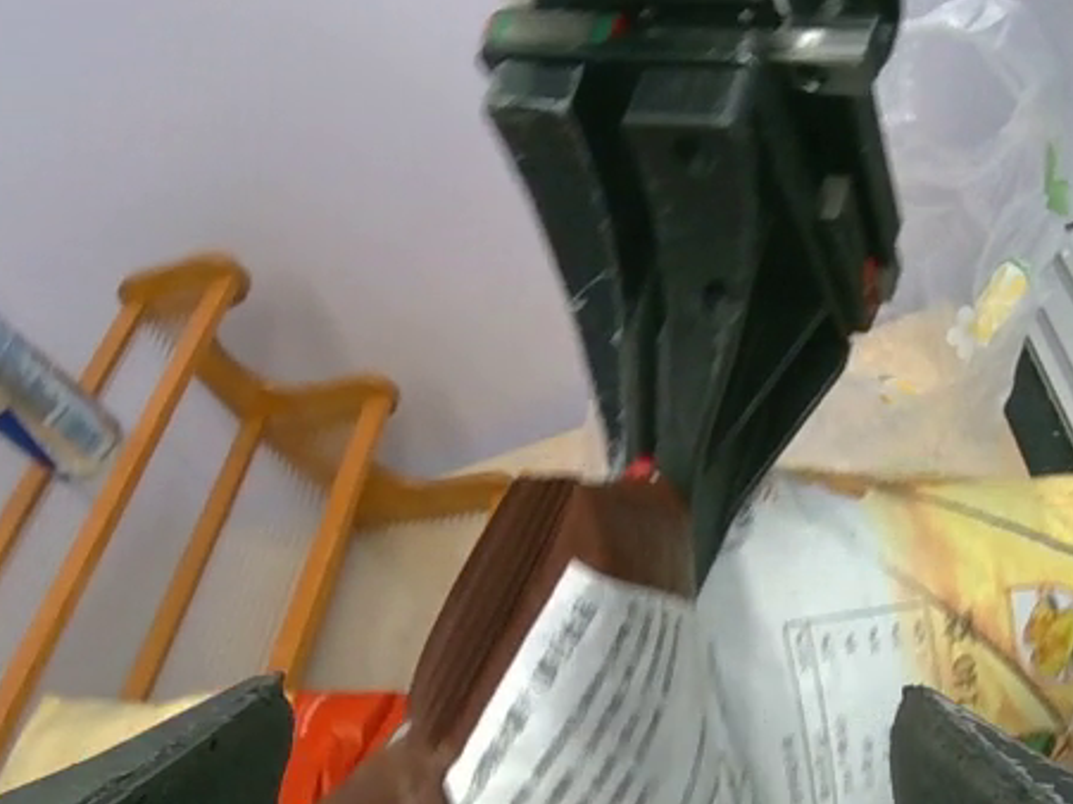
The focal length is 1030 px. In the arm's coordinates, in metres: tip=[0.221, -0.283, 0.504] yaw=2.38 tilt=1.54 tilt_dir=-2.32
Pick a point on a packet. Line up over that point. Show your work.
Packet: pixel (619, 793)
Spot straight below the gripper: below the image
Error right in the image ≈ -0.022 m
Error up in the image ≈ 0.017 m
Image right, in the arm's axes = (cos(yaw), sin(yaw)) = (cos(2.38), sin(2.38)) = (-0.724, 0.690)
Image up, in the arm's axes = (-sin(yaw), cos(yaw)) = (-0.690, -0.724)
Move = error right · image right + error up · image up = -0.022 · (-0.724, 0.690) + 0.017 · (-0.690, -0.724) = (0.004, -0.027) m
Target = tip + move = (0.221, -0.283) + (0.004, -0.027) = (0.225, -0.310) m
Length of the move = √(0.004² + (-0.027)²) = 0.027 m
Lined up to begin with (within 0.02 m)? 0.027 ≥ 0.02, so no
